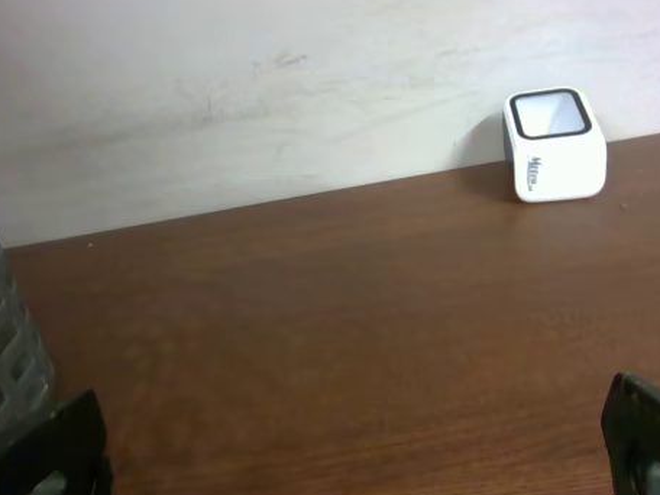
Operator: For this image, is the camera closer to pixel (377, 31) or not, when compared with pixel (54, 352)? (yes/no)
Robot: No.
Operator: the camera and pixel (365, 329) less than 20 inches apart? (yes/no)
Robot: Yes.
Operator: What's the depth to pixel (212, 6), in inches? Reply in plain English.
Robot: I'd estimate 20.8 inches.
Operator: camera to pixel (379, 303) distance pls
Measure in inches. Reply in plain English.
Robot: 16.0 inches from the camera.
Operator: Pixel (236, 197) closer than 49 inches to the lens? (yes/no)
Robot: Yes.
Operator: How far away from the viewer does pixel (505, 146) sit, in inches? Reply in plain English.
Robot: Roughly 22.8 inches from the viewpoint.
